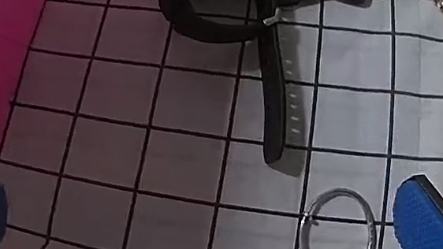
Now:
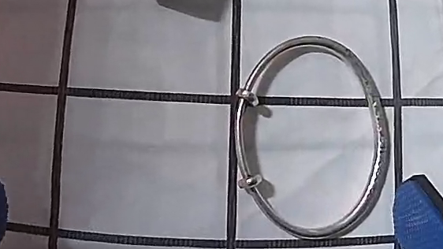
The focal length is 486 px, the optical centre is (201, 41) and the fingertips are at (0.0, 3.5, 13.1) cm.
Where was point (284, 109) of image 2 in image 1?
[324, 223]
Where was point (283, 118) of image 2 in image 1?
[323, 226]
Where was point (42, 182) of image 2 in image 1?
[201, 248]
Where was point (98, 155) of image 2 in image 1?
[231, 237]
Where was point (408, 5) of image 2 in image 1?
[397, 173]
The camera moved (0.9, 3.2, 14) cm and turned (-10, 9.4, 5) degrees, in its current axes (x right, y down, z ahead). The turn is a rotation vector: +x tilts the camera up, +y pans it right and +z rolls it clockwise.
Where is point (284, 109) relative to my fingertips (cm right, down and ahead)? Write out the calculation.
Same point in image 1: (324, 223)
Lens distortion: too large to triangulate
Depth ≈ 12.9 cm
Right of the camera = (x − centre x) × depth / focal length = (284 − 201) × 12.9 / 486 = 2.2 cm
Down from the camera = (y − centre y) × depth / focal length = (109 − 41) × 12.9 / 486 = 1.8 cm
From the fingertips = (right, down, depth) − fingertips = (2.2, 1.8, 12.9) − (0.0, 3.5, 13.1) = (2.2, -1.7, -0.2) cm
Is that point where the fingertips would close? maybe
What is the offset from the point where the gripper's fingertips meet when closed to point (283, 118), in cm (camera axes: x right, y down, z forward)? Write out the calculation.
Same point in image 1: (323, 226)
Lens distortion: too large to triangulate
Depth ≈ 12.9 cm
Right of the camera = (x − centre x) × depth / focal length = (283 − 201) × 12.9 / 486 = 2.2 cm
Down from the camera = (y − centre y) × depth / focal length = (118 − 41) × 12.9 / 486 = 2.0 cm
From the fingertips = (right, down, depth) − fingertips = (2.2, 2.0, 12.9) − (0.0, 3.5, 13.1) = (2.2, -1.5, -0.2) cm
Is that point where the fingertips would close? maybe
